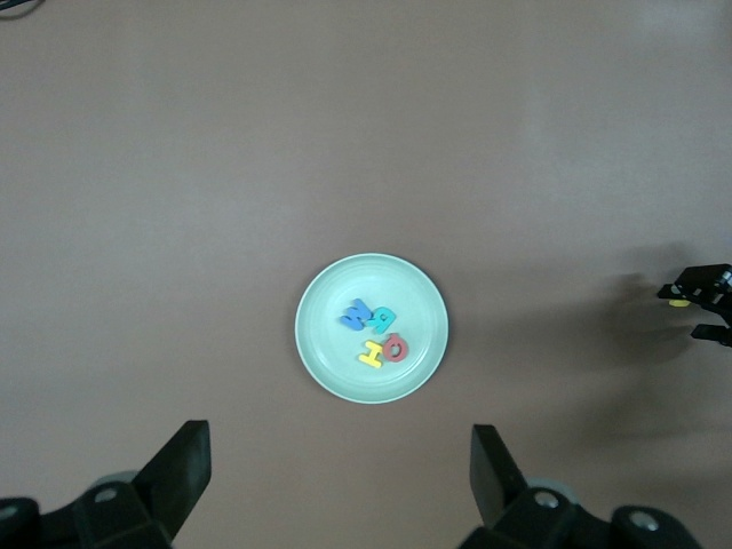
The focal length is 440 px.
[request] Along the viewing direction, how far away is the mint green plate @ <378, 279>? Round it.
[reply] About 60 cm.
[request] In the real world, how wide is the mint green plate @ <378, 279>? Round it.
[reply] About 20 cm.
